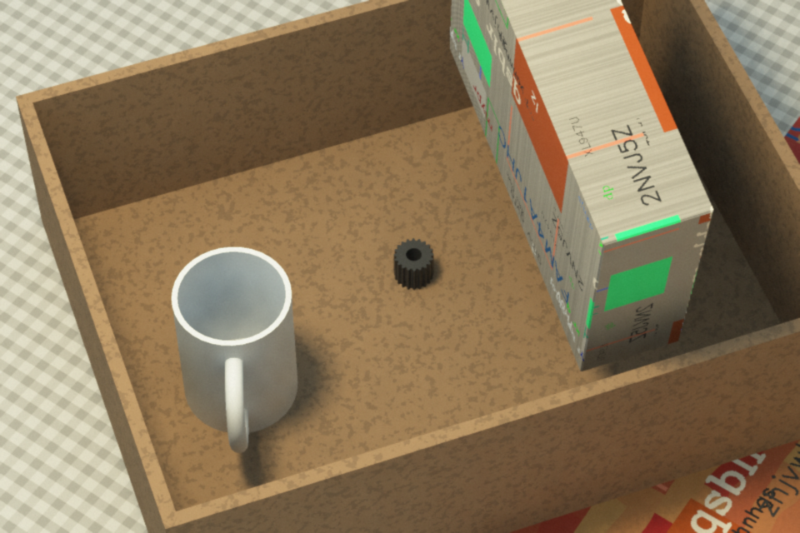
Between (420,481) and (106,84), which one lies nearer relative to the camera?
(420,481)

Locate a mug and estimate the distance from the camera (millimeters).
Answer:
(238,369), 1307 millimeters

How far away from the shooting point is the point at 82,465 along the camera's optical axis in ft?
4.488

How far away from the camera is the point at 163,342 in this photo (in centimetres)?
141.3

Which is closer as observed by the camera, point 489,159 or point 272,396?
point 272,396

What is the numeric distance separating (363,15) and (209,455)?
27.4 cm

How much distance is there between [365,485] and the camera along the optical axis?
1243 millimetres

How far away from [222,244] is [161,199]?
0.052 metres

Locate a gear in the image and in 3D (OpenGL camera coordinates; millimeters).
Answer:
(413, 264), at (8, 1, -1420)

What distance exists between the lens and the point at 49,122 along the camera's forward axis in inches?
54.58

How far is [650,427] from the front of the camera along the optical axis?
130.2 cm

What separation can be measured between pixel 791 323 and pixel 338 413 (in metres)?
0.272

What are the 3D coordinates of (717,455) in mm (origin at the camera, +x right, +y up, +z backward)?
(180, -107, -1357)

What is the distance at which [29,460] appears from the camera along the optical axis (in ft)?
4.496

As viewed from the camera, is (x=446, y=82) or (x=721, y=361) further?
(x=446, y=82)

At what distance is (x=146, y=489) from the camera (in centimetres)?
125.7

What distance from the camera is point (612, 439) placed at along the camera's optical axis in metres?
1.298

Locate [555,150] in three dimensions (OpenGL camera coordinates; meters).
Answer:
(0.079, 0.059, -1.214)

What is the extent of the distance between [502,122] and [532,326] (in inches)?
5.94
